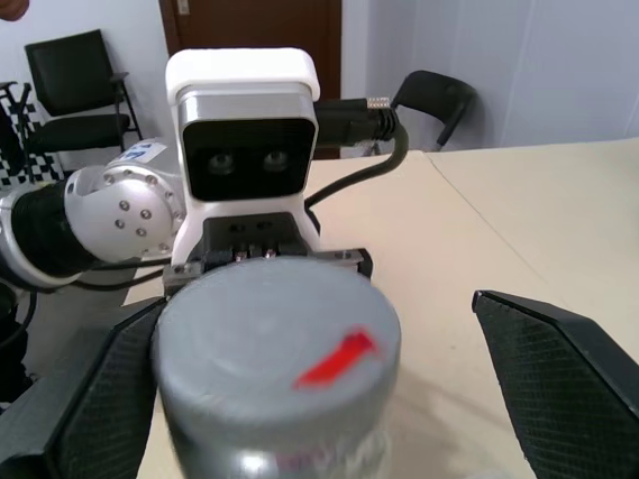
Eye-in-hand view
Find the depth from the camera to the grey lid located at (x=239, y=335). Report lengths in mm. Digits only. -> 81
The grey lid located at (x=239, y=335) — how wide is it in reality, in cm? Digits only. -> 4.5
